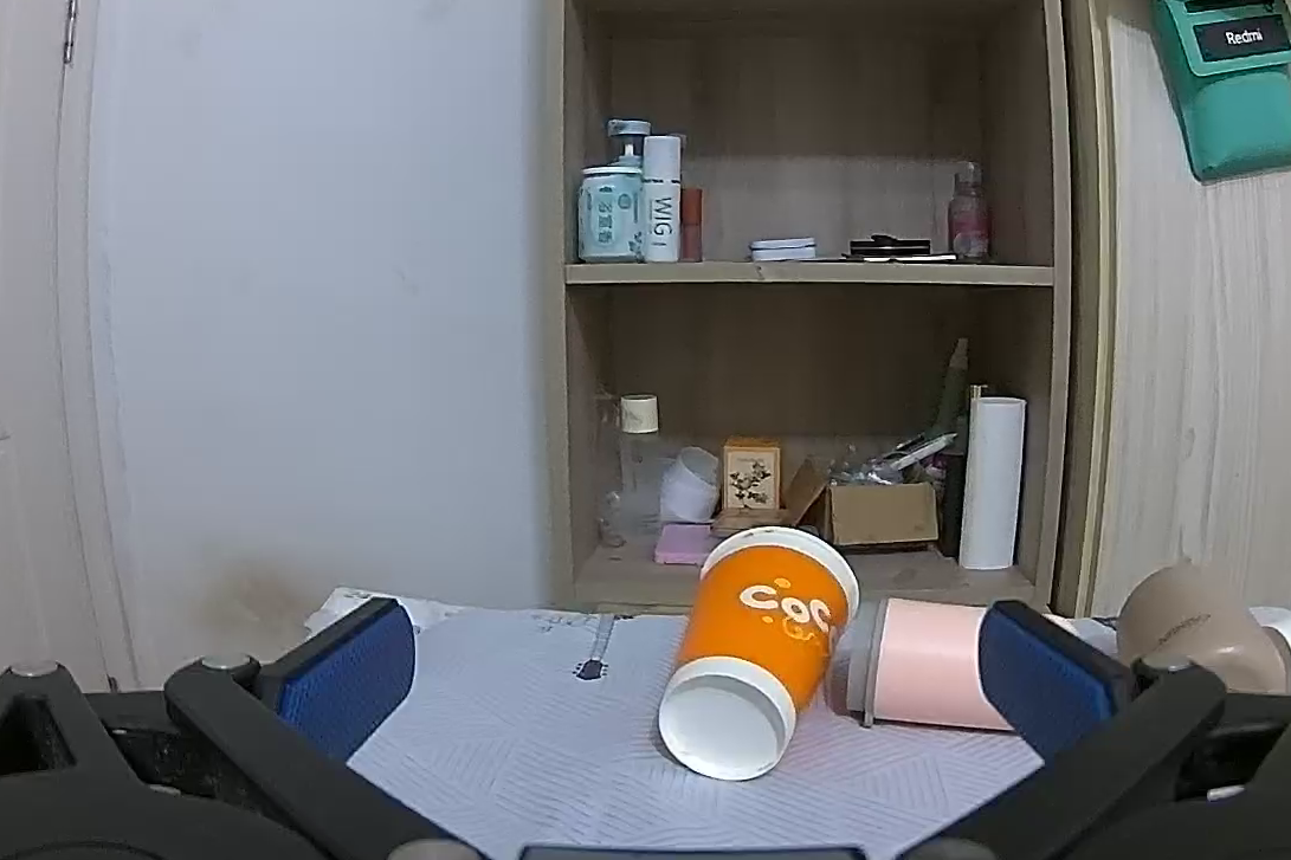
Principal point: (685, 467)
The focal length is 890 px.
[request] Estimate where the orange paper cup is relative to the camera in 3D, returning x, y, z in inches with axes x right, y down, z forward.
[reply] (1.8, 3.8, 16.8)
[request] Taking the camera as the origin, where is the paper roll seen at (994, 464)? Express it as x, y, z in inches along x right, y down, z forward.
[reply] (12.5, 2.6, 34.4)
